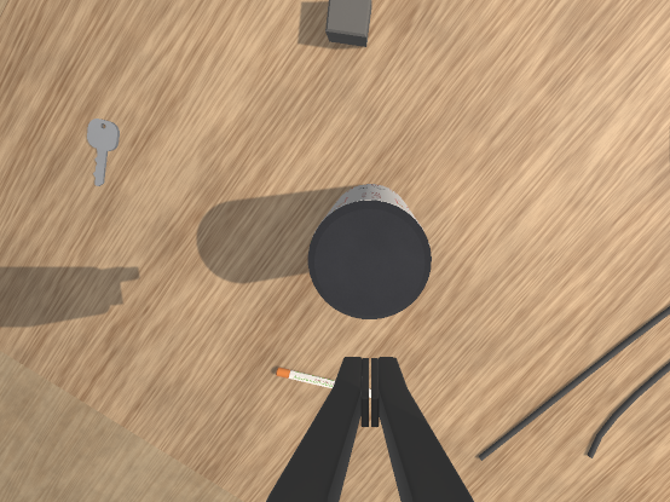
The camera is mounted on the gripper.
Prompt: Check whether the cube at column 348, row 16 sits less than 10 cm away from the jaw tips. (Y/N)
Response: N.

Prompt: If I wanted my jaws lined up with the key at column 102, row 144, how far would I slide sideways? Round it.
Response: Left 21 cm.

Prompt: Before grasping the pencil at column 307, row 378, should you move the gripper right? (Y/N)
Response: N.

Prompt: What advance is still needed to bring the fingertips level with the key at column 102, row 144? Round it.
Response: 21 cm.

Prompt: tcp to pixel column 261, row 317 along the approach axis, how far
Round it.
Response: 21 cm.

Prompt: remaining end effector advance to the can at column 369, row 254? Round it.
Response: 9 cm.

